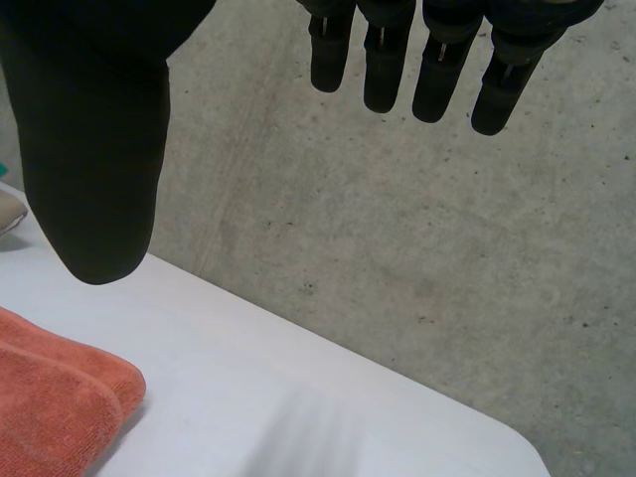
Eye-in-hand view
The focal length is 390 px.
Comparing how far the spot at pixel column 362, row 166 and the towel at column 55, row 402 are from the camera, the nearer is the towel at column 55, row 402.
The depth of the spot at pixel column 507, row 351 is 646 mm.
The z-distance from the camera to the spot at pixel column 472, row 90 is 613 mm.
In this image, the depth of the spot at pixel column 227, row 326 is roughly 607 mm.
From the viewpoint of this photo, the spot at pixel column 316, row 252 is 699 mm away.
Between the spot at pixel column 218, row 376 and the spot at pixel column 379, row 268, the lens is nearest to the spot at pixel column 218, row 376.
